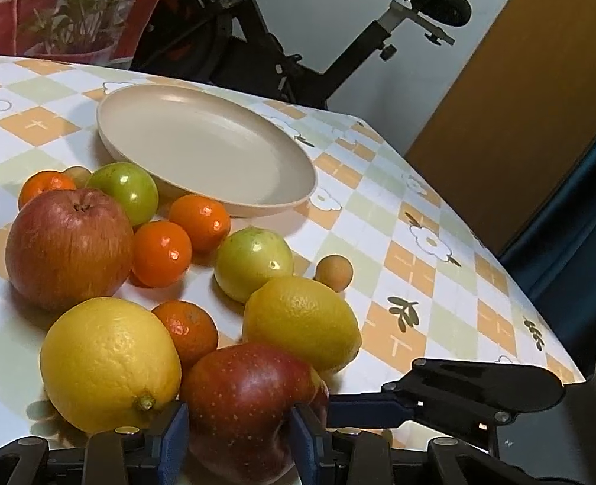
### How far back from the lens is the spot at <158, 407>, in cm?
14.4 cm

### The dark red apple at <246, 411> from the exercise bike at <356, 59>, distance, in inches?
47.7 in

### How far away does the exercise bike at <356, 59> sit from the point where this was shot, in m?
1.184 m

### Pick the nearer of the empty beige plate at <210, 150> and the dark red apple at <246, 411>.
The dark red apple

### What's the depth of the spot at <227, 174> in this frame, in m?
0.374 m

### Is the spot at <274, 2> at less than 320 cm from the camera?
Yes

